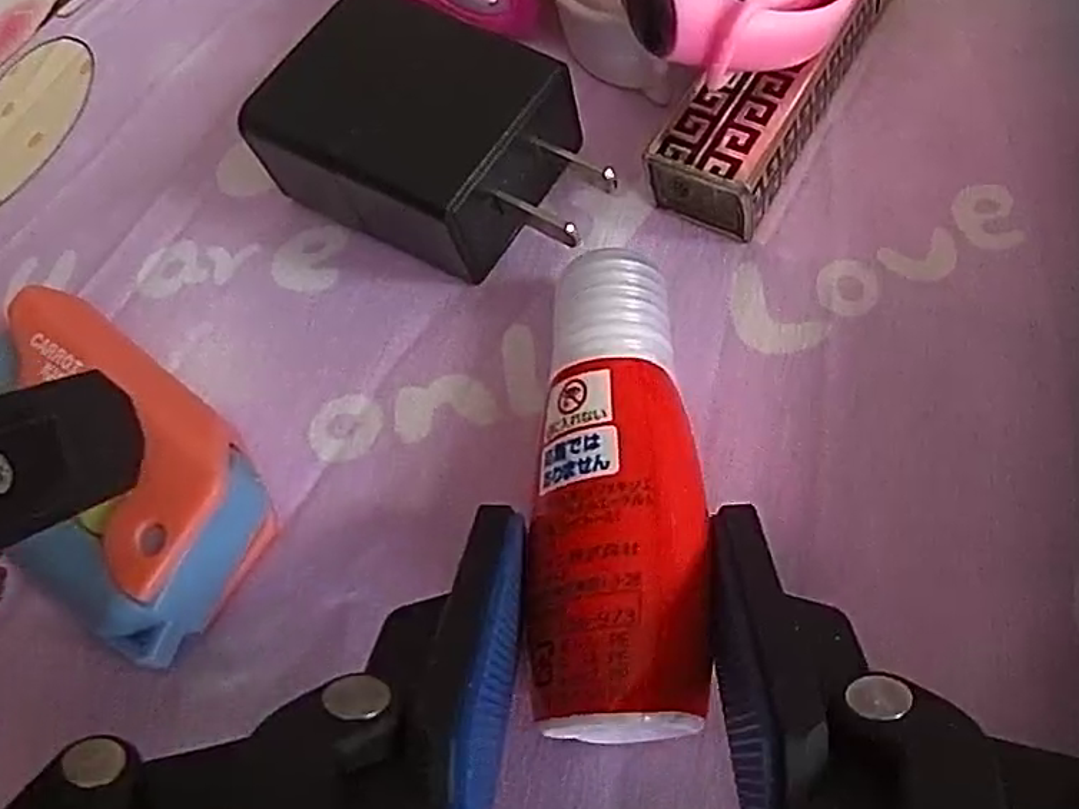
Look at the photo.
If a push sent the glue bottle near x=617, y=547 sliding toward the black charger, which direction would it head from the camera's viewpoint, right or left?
left
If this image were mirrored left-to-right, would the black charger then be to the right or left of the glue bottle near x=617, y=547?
right
